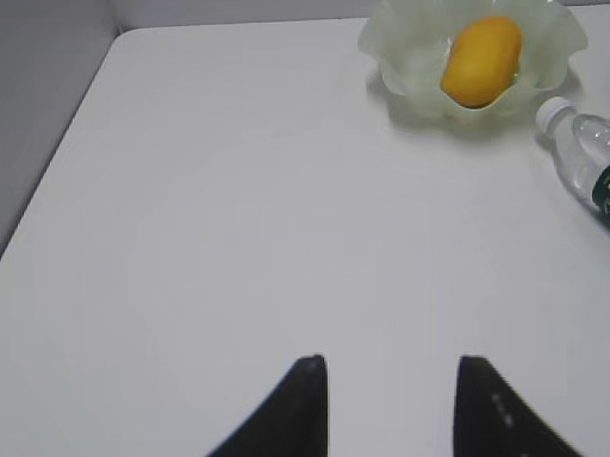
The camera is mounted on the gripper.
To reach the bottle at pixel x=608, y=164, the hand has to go right.
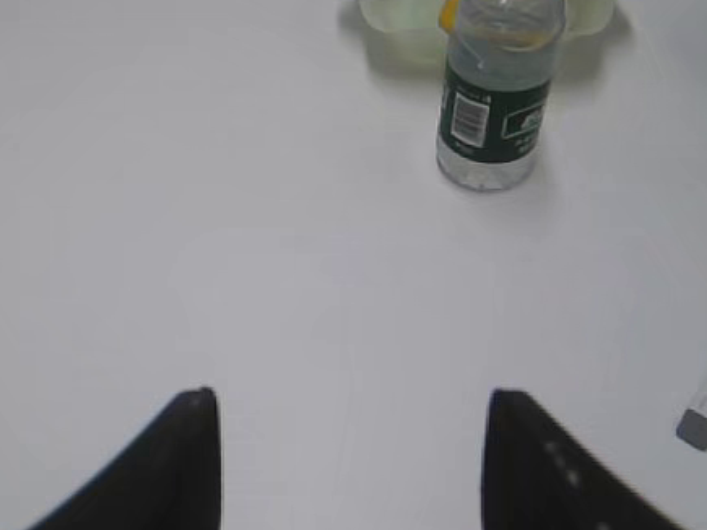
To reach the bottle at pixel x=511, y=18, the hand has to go right.
